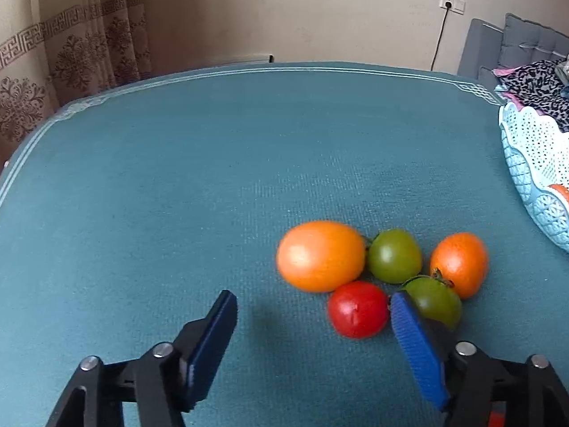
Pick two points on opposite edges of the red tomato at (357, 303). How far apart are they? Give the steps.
Actual span ≈ 2.7 cm
Edges: (356, 280), (359, 339)
Span in pixels = √((359 - 356)² + (339 - 280)²) = 59 px
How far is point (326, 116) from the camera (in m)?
0.26
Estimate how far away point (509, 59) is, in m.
1.07
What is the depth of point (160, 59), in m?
0.98
